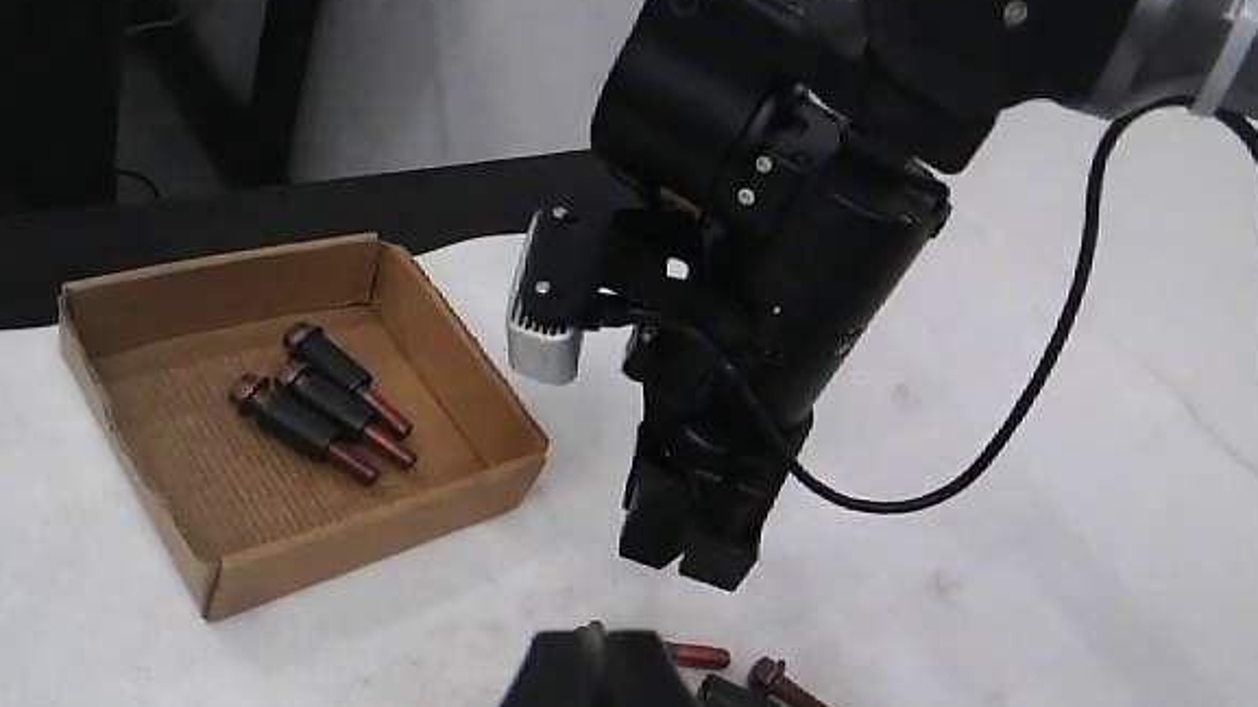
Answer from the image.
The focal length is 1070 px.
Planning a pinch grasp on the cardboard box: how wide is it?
16.8 cm, roughly.
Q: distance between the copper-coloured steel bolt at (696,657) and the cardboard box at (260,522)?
Looks like 19.5 cm.
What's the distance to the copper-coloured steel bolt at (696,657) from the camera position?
Maybe 47.1 cm.
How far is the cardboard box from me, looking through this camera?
Depth: 44.8 cm.
